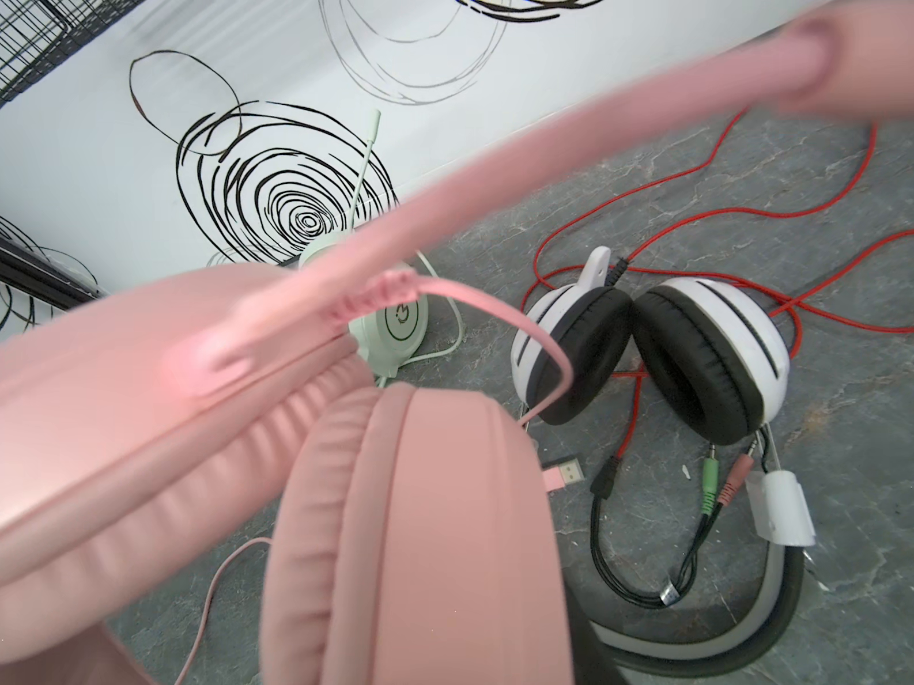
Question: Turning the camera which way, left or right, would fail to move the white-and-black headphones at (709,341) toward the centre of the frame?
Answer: left

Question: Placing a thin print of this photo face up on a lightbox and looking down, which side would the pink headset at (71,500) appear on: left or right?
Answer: left

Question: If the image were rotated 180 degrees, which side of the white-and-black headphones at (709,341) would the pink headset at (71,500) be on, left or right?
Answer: right

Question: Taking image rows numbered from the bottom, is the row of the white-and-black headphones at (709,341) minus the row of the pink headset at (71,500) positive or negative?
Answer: positive

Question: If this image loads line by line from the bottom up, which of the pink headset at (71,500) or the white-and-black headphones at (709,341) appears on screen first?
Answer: the pink headset

